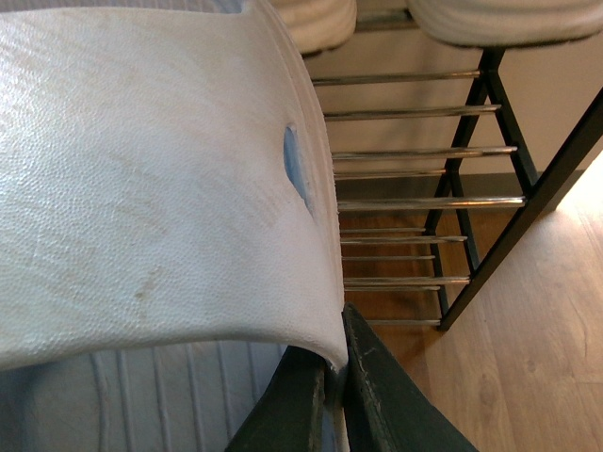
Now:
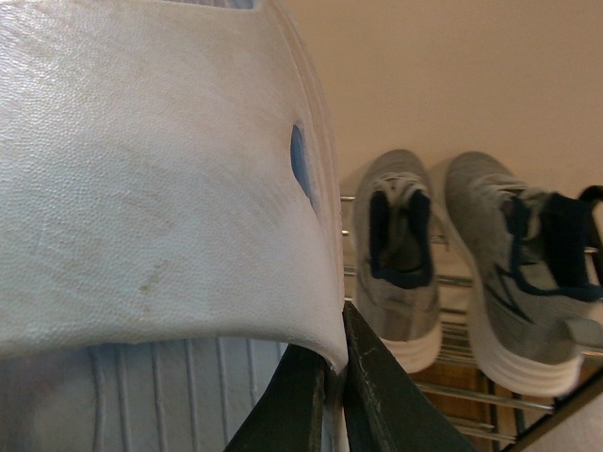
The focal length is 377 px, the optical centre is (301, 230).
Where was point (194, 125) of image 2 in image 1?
moved
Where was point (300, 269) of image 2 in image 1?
moved
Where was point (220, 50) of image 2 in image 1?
moved
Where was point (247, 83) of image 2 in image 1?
moved
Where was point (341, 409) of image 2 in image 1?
on the gripper
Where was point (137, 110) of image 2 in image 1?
moved
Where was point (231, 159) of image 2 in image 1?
moved
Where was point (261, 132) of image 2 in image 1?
moved
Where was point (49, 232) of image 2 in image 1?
moved
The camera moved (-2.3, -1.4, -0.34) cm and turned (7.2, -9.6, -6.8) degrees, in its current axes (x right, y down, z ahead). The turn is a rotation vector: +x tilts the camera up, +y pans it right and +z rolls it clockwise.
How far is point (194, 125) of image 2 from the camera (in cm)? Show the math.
In image 1: it moved, so can't triangulate
Depth by eye: about 6.4 cm
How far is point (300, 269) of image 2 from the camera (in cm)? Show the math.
In image 1: it moved, so can't triangulate
Depth by eye: about 6.9 cm
